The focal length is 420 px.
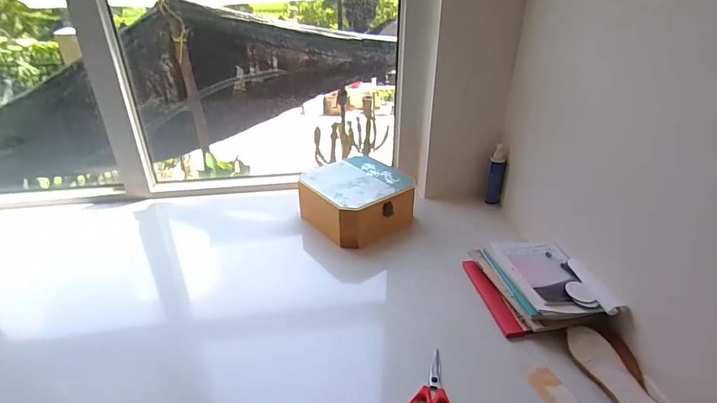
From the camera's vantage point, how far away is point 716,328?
54.1cm

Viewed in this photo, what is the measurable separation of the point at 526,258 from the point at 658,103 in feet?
1.201

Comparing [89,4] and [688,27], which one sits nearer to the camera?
[688,27]

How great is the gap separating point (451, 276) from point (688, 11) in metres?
0.863

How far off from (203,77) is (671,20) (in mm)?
1435

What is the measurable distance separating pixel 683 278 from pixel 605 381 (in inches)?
7.70

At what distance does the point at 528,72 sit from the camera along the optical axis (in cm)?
98.1

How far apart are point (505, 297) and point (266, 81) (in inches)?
56.95

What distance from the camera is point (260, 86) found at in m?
1.844

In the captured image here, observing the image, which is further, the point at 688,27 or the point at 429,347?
the point at 429,347

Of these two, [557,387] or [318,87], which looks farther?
[318,87]

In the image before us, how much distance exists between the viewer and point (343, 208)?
94.2 centimetres

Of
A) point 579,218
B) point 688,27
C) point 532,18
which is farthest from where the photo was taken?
point 532,18

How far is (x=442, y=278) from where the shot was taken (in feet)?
4.303

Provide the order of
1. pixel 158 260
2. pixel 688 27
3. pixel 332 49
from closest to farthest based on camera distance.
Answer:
pixel 688 27 < pixel 158 260 < pixel 332 49

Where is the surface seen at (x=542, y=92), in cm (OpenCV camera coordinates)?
(41.8, -24.8, 94.5)

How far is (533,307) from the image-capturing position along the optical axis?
2.421ft

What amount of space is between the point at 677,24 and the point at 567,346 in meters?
0.554

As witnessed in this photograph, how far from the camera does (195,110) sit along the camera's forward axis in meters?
1.612

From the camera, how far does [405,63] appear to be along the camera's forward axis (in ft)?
3.664

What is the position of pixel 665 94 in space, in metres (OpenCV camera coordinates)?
(0.494, -0.172, 0.668)

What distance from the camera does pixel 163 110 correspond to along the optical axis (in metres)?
1.619

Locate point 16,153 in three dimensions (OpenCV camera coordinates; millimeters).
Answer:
(-1488, -211, 1806)
